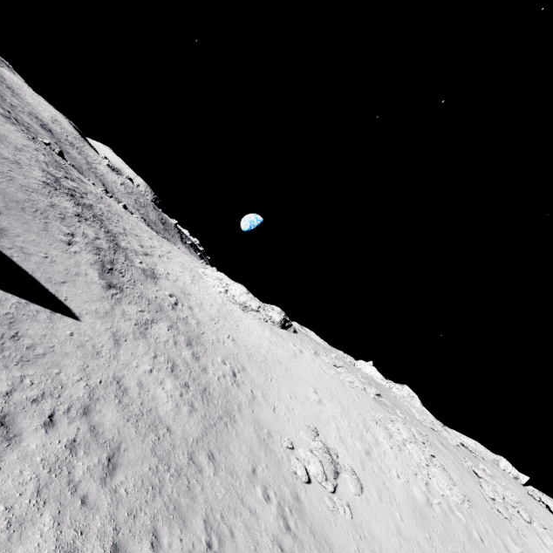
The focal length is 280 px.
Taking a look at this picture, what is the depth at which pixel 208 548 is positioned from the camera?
7.74 m

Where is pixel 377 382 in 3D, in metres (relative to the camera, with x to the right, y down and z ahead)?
(14.24, 15.02, 39.34)

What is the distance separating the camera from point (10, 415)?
696 centimetres

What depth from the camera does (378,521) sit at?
14.6m

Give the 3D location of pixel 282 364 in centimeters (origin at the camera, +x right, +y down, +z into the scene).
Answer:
(53, 797, 2526)

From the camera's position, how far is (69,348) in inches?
407

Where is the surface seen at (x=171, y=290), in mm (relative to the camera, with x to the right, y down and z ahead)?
(-9098, 1215, 24239)

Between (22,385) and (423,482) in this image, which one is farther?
(423,482)

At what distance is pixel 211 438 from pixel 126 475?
4.51 meters

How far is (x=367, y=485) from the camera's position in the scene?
54.5ft

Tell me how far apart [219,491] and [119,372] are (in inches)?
231

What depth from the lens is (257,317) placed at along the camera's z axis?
113ft

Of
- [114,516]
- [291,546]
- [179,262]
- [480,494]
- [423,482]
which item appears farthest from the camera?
[179,262]

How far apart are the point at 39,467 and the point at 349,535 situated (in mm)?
12793

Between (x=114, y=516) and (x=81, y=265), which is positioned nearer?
(x=114, y=516)

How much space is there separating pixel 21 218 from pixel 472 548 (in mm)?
32004

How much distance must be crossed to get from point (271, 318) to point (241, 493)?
2483cm

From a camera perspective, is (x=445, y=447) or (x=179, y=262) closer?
(x=445, y=447)

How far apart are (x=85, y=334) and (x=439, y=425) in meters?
40.6

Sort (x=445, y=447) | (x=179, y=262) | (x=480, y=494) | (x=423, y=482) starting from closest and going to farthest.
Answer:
(x=423, y=482) < (x=480, y=494) < (x=445, y=447) < (x=179, y=262)

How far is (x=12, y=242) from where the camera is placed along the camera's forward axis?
12785mm

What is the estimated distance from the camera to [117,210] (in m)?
40.9

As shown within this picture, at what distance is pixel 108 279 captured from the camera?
17.1 m
